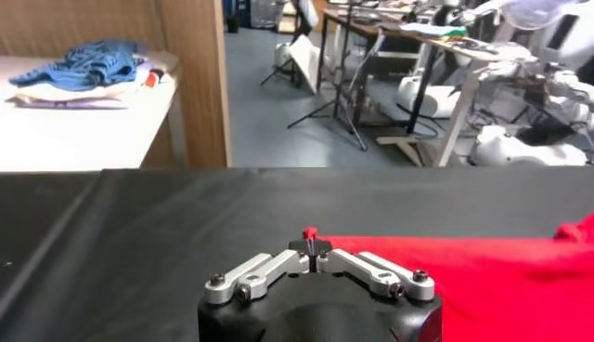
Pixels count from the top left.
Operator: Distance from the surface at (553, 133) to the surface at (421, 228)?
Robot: It's about 2.025m.
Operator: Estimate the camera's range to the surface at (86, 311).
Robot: 0.272m, roughly.
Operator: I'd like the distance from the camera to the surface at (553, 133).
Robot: It's 1.836m away.
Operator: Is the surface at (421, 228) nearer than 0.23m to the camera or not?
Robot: nope
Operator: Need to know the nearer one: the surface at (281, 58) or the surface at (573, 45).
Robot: The surface at (573, 45), by the look of it.
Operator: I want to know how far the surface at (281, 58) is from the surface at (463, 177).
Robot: I get 3.332m.
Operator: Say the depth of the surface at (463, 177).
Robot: Depth: 0.508m.
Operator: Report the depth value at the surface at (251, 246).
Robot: It's about 0.351m away.
